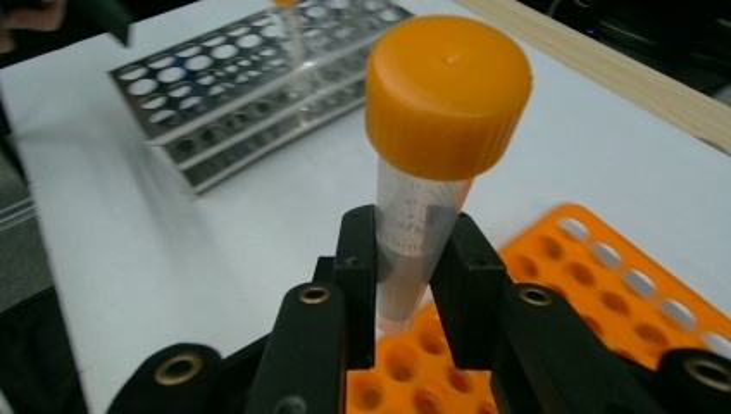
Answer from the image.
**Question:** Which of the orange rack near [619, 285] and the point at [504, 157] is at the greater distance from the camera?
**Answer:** point at [504, 157]

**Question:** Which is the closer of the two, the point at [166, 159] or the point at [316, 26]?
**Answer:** point at [166, 159]

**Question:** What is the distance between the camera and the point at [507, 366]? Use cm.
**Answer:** 7.0

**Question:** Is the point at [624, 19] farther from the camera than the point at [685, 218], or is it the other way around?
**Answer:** point at [624, 19]

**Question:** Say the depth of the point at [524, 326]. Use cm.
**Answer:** 6.0

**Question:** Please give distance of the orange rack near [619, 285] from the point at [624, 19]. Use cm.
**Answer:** 168.4

